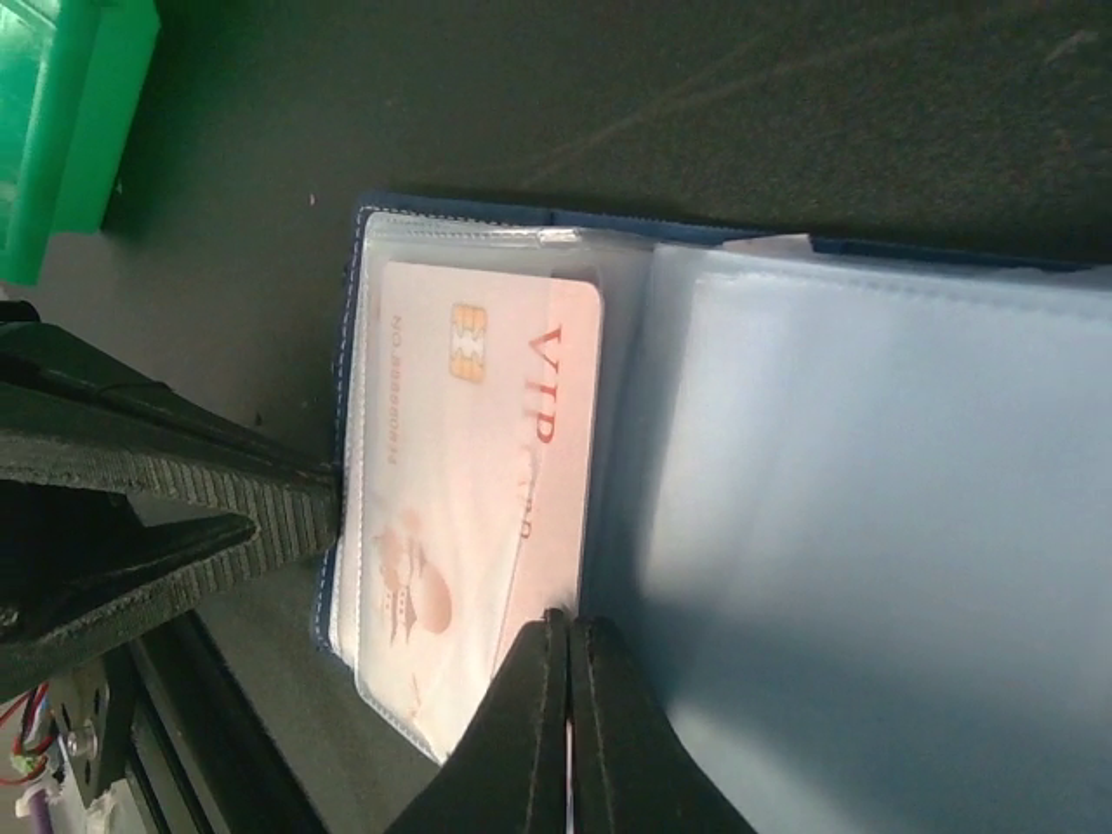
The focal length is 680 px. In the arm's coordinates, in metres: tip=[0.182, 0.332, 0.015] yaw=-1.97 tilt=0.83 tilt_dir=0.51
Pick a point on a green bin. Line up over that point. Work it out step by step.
Green bin: pixel (75, 56)
Going straight down, the gripper lands at: (601, 643)
Gap right in the picture ≈ -0.182 m
Gap up in the picture ≈ 0.147 m
Picture right, in the arm's axes = (cos(yaw), sin(yaw)) = (cos(-1.97), sin(-1.97)) = (-0.389, -0.921)
Picture up, in the arm's axes = (-sin(yaw), cos(yaw)) = (0.921, -0.389)
Move = gap right × picture right + gap up × picture up = -0.182 × (-0.389, -0.921) + 0.147 × (0.921, -0.389) = (0.206, 0.110) m
Target = tip + move = (0.182, 0.332) + (0.206, 0.110) = (0.388, 0.442) m
Distance to move = √(0.206² + 0.110²) = 0.234 m
Lined up before moving (within 0.02 m)? 0.234 ≥ 0.02, so no
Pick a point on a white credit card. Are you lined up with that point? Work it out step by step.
White credit card: pixel (476, 464)
Going straight down, the gripper lands at: (601, 643)
Gap right in the picture ≈ -0.018 m
Gap up in the picture ≈ 0.026 m
Picture right, in the arm's axes = (cos(yaw), sin(yaw)) = (cos(-1.97), sin(-1.97)) = (-0.389, -0.921)
Picture up, in the arm's axes = (-sin(yaw), cos(yaw)) = (0.921, -0.389)
Move = gap right × picture right + gap up × picture up = -0.018 × (-0.389, -0.921) + 0.026 × (0.921, -0.389) = (0.031, 0.006) m
Target = tip + move = (0.182, 0.332) + (0.031, 0.006) = (0.213, 0.338) m
Distance to move = √(0.031² + 0.006²) = 0.032 m
Lined up (within 0.02 m)? 0.032 ≥ 0.02, so no
